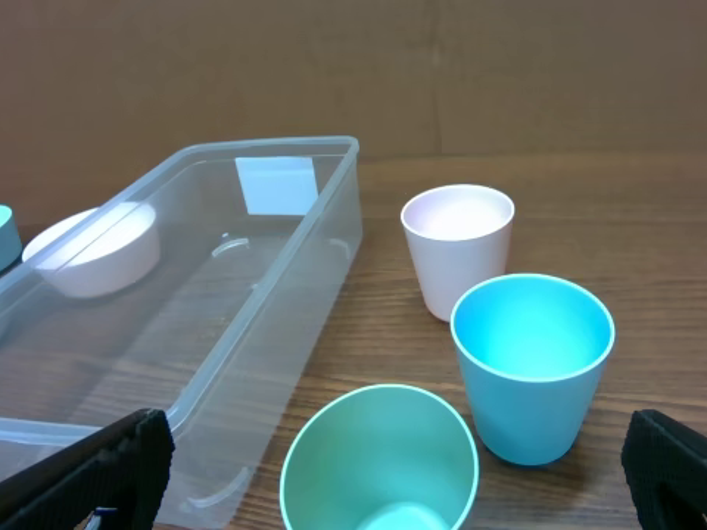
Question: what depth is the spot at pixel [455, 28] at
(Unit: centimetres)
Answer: 52.4 cm.

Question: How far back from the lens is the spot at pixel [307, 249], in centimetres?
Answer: Depth: 31.4 cm.

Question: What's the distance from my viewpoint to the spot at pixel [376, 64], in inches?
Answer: 22.5 in from the camera.

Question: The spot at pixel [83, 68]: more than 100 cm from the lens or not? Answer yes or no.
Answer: no

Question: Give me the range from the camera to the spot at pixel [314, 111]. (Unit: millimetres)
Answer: I'd say 627 mm.

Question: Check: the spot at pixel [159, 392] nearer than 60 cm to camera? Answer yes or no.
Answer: yes

